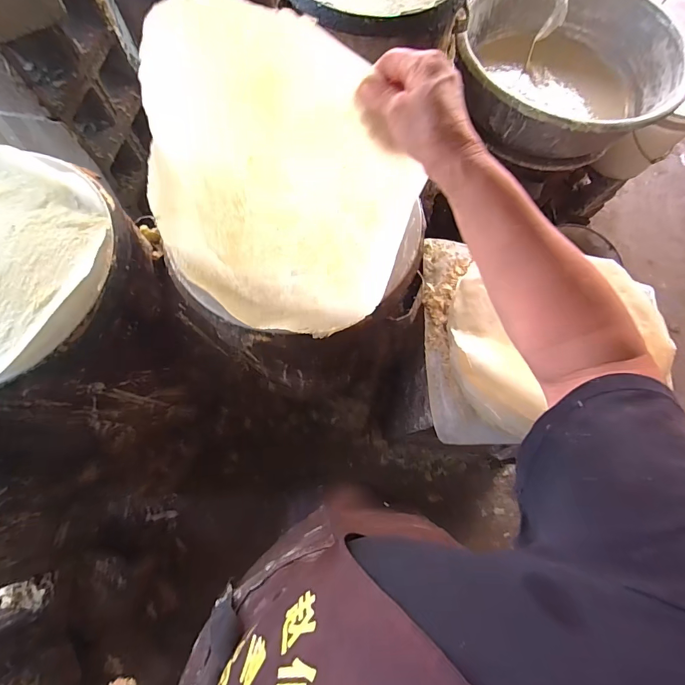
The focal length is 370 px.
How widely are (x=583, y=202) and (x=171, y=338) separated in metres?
1.511

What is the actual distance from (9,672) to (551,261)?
1.173 m

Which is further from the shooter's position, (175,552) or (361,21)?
(175,552)

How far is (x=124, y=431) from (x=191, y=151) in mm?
846

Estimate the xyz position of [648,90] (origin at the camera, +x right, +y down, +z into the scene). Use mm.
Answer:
(826, -682, 973)

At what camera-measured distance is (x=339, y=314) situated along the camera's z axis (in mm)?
493

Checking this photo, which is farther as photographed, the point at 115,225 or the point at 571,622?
the point at 115,225

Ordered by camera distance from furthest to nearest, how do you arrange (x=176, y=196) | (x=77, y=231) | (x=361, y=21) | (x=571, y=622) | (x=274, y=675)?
(x=361, y=21) → (x=77, y=231) → (x=176, y=196) → (x=274, y=675) → (x=571, y=622)

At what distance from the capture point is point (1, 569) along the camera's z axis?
0.750 m

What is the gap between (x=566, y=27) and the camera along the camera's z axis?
3.506ft

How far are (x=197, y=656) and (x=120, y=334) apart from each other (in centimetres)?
42.9

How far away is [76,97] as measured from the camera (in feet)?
3.378

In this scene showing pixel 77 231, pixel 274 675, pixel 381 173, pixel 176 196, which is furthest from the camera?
pixel 77 231

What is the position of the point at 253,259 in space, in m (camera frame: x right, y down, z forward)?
(-0.120, -0.112, 0.494)

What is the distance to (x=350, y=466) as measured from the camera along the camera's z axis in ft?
4.241

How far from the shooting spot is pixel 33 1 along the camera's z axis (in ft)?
2.534

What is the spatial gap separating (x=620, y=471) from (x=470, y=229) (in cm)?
19.6

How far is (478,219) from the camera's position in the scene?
0.966ft

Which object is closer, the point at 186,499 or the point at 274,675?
the point at 274,675

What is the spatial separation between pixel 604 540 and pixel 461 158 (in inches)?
9.96

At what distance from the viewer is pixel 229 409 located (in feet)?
3.946

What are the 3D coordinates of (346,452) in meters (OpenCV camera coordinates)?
(0.014, 0.370, 1.289)

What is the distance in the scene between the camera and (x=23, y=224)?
0.529 metres
